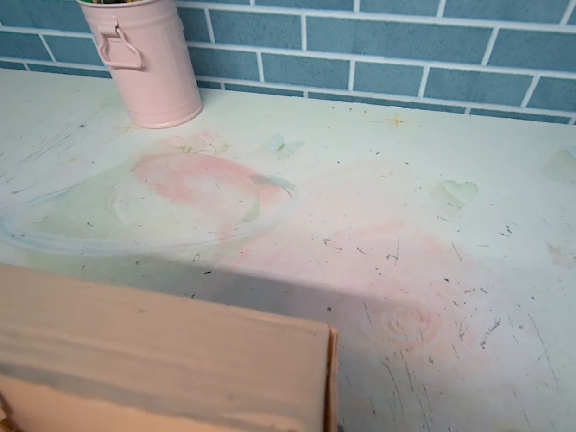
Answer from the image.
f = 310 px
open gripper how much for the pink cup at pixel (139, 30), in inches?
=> Something like 3 in.
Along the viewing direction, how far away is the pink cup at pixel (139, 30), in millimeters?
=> About 320 mm from the camera.
